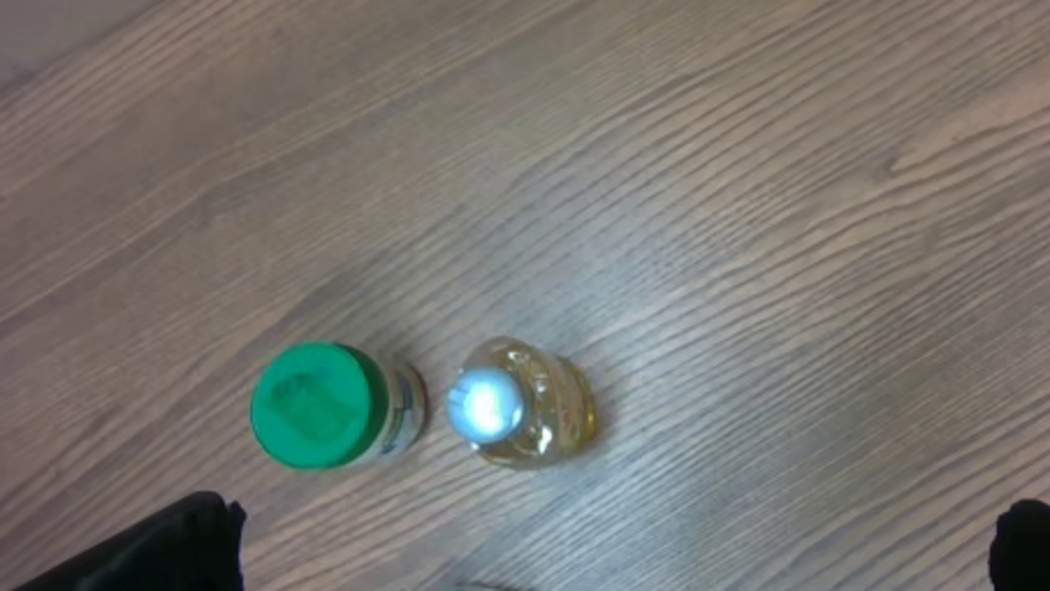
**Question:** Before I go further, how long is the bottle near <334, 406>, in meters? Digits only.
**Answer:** 0.097

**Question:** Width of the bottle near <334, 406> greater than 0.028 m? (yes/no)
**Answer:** Yes

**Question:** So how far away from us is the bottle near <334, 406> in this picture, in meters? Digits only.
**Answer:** 0.386

